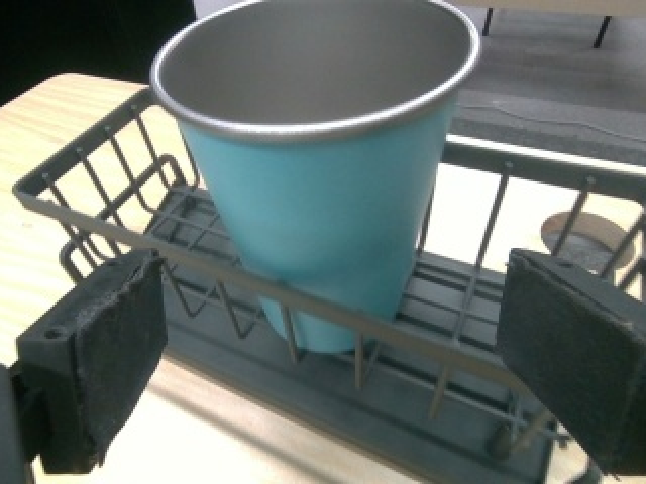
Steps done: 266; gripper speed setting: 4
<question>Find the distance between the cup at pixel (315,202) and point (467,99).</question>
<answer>1554 millimetres.</answer>
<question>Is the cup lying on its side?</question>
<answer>No, it's upright.</answer>
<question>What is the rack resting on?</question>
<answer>A light wood-look table</answer>
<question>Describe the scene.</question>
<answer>A turquoise cup with a silvery metal rim and interior stands in a dark wire rack on a light wood-look table. Two dark gripper fingers reach in from the left and right edges. Behind the table there is a grey floor and some thin dark furniture legs.</answer>
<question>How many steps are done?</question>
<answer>266 steps are done.</answer>
